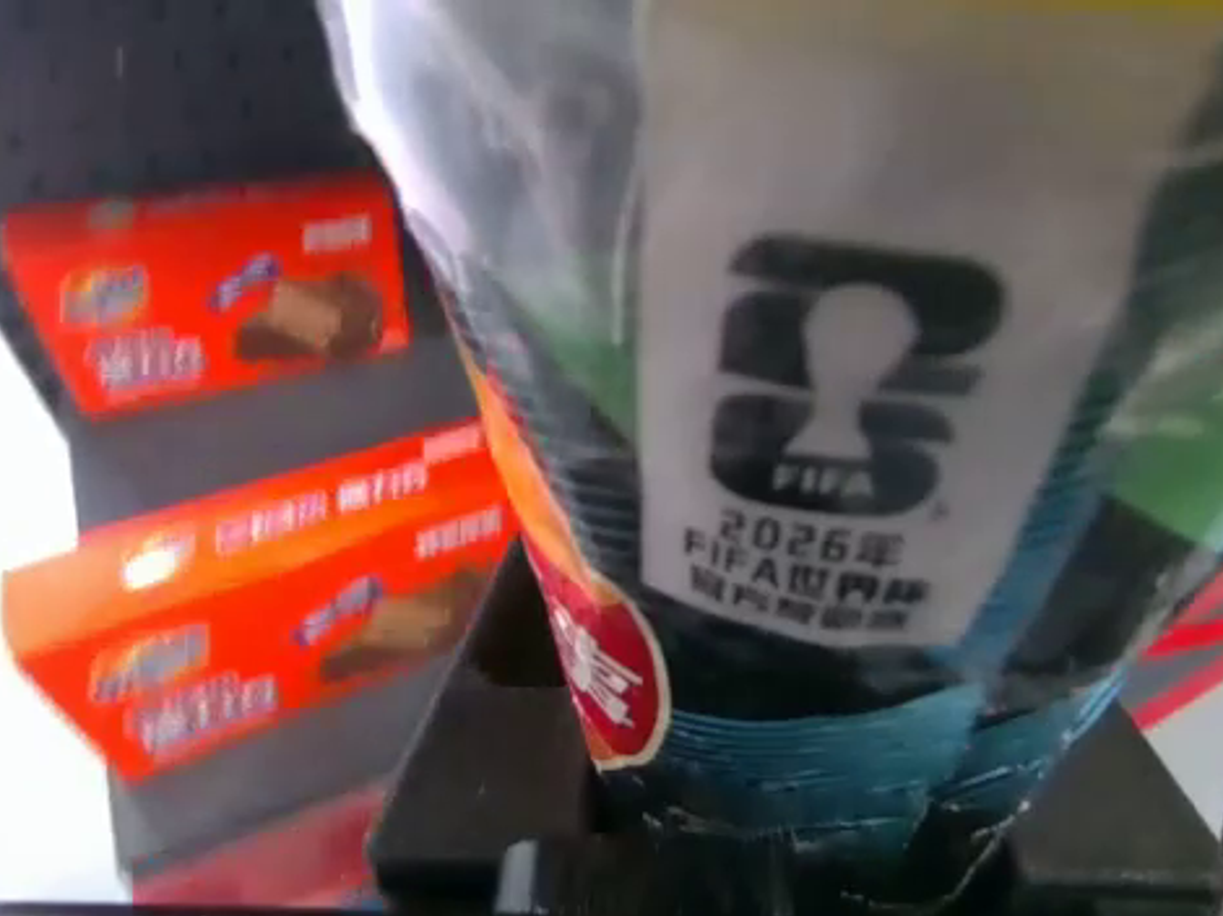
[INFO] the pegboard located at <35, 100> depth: 0.34 metres
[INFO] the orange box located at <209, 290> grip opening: 0.10 metres
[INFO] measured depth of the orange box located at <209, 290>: 0.40 metres
